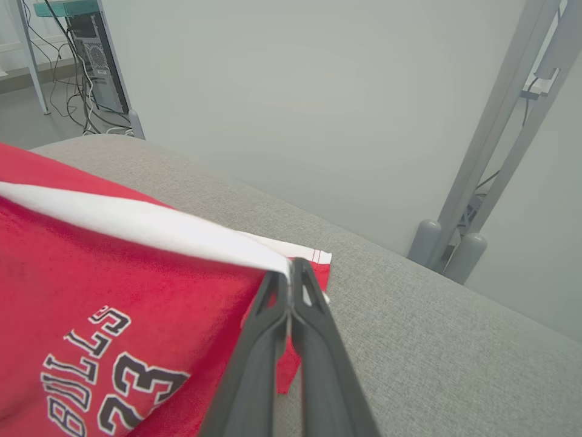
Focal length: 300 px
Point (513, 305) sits 52.0 centimeters from the camera.
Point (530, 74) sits 38.6 centimeters from the camera.
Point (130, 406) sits 11.4 centimeters from the camera.
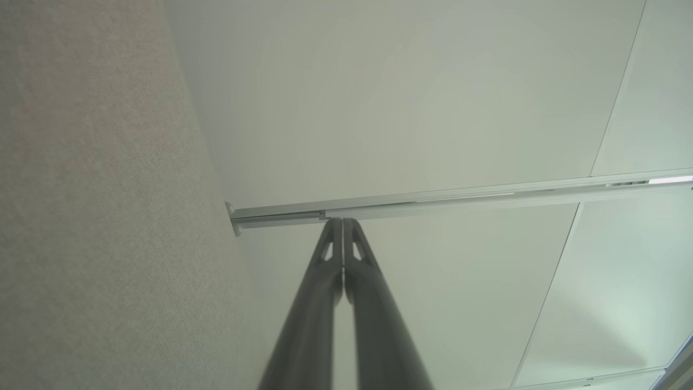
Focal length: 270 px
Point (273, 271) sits 83.4 centimeters from the camera.
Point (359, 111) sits 61.8 centimeters from the camera.
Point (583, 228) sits 83.9 centimeters from the camera.
